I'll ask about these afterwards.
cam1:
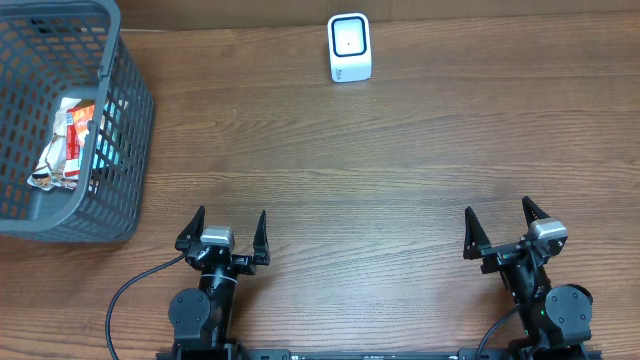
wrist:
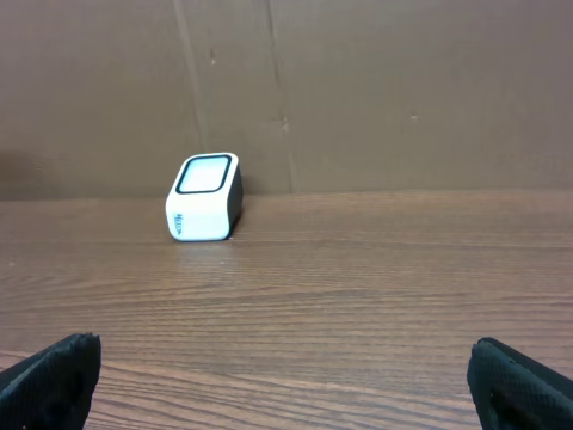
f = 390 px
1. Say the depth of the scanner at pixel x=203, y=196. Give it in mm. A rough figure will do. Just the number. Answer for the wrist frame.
524
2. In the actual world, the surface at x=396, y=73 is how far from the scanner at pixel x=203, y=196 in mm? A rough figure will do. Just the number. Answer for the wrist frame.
318
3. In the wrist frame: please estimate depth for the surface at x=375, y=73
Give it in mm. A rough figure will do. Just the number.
546
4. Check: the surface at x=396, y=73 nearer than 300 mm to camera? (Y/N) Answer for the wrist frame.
N
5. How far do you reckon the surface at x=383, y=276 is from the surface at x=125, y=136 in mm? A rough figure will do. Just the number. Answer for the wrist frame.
522
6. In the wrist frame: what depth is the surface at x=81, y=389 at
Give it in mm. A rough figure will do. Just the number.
88
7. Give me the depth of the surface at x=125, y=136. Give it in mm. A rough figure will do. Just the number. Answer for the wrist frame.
692
